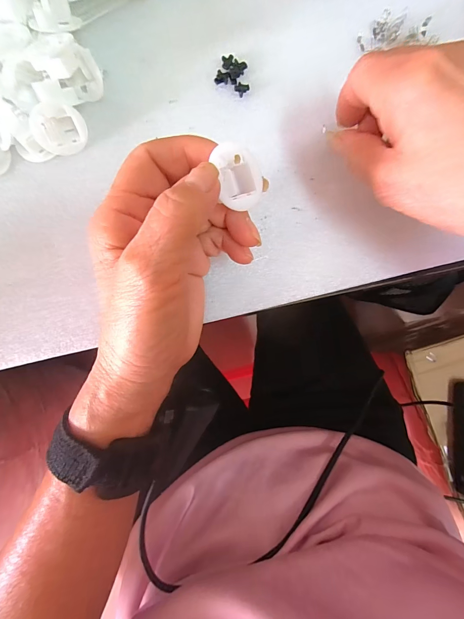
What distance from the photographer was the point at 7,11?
0.663 ft

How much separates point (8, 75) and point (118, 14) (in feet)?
0.304

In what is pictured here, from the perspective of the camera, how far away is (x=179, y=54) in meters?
0.225

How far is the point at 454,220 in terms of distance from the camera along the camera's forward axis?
144 millimetres

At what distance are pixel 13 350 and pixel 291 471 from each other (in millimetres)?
233

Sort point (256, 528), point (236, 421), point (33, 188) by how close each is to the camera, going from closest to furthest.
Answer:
1. point (33, 188)
2. point (256, 528)
3. point (236, 421)

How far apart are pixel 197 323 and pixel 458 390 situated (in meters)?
0.464

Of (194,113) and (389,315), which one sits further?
(389,315)

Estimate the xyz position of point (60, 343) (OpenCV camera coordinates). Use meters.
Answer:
(-0.110, 0.022, 0.199)

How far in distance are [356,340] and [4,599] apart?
421mm

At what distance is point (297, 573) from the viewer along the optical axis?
0.191m

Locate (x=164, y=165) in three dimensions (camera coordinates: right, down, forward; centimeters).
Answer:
(-3.3, -7.1, 15.3)

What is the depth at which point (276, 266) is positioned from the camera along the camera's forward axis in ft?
0.685

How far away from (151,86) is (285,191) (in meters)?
0.126

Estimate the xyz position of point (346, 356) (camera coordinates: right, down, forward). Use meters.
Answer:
(0.163, 0.067, 0.440)

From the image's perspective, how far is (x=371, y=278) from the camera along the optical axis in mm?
207

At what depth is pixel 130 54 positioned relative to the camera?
0.226 m

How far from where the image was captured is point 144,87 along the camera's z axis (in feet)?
0.740

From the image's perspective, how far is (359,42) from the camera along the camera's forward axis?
0.746ft

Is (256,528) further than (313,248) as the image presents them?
Yes

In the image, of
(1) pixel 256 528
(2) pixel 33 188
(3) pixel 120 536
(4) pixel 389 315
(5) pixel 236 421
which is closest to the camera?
(3) pixel 120 536

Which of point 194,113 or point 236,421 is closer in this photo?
point 194,113

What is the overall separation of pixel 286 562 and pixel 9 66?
0.364 meters
